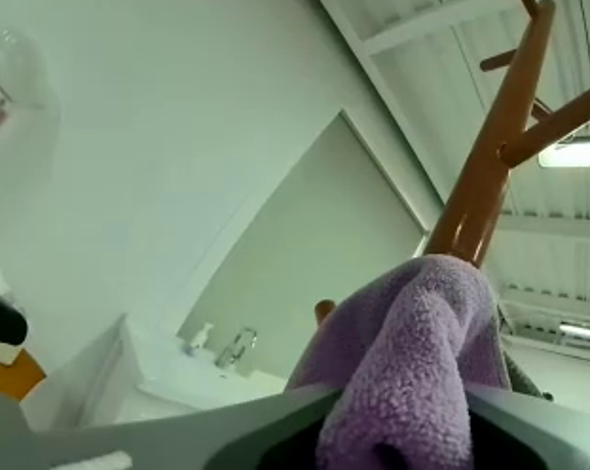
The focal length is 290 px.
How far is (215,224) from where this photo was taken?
1.454m

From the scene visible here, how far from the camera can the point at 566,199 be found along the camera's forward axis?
1.510 meters

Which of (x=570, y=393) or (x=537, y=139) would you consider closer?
(x=537, y=139)

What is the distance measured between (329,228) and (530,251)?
215.2 centimetres

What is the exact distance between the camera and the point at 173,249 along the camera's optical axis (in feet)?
4.456

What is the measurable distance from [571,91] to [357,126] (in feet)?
4.536

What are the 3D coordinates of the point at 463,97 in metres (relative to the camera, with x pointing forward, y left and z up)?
(1.542, -1.038, 0.940)

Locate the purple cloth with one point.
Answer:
(403, 431)

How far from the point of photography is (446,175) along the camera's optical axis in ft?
6.928

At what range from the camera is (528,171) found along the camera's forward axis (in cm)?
159.9

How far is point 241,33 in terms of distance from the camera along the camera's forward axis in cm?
140.4

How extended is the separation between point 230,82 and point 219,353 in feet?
4.495

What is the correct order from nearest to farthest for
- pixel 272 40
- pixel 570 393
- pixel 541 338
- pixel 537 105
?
pixel 537 105 → pixel 272 40 → pixel 570 393 → pixel 541 338

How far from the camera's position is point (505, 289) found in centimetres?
305.1

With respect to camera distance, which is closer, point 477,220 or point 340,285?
point 477,220

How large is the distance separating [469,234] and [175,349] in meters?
1.417

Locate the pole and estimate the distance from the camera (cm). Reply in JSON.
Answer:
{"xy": [490, 158], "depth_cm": 14.1}

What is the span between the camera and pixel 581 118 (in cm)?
10.1

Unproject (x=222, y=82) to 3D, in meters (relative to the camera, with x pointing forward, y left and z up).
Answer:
(1.396, 0.390, 0.736)
